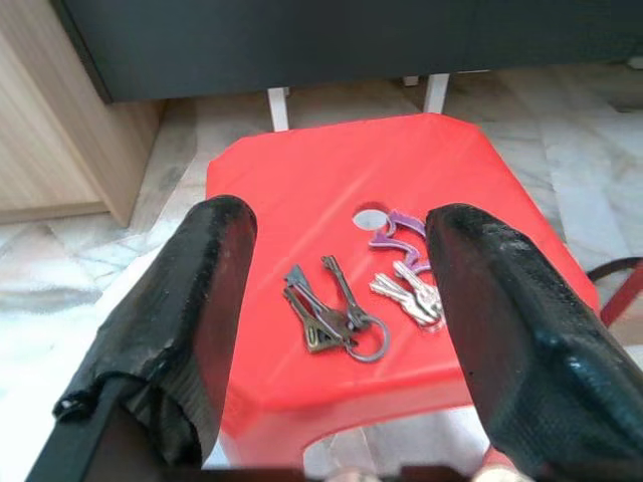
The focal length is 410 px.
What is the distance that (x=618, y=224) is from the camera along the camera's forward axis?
837mm

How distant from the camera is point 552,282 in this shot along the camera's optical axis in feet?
0.21

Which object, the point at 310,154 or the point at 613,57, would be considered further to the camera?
the point at 613,57

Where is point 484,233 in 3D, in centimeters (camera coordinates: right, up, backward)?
(3.2, 0.0, -7.6)

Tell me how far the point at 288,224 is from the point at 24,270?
805mm

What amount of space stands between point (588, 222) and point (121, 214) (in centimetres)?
100.2

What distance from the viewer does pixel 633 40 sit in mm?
846

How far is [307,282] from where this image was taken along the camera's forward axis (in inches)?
10.29

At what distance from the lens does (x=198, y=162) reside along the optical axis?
40.96 inches

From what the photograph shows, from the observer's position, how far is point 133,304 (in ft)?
0.20

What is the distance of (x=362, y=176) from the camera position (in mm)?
337

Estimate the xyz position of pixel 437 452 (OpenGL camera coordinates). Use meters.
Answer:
(0.171, -0.313, -0.571)

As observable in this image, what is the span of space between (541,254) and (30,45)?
2.678 ft

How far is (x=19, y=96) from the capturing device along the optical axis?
0.66 m

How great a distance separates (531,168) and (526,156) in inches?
1.71

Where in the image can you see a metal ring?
(385, 343)

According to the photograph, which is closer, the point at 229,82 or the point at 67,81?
the point at 67,81

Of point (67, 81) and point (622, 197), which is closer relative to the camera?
point (67, 81)

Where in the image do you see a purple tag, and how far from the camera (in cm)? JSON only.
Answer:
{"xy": [414, 258], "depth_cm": 26.6}
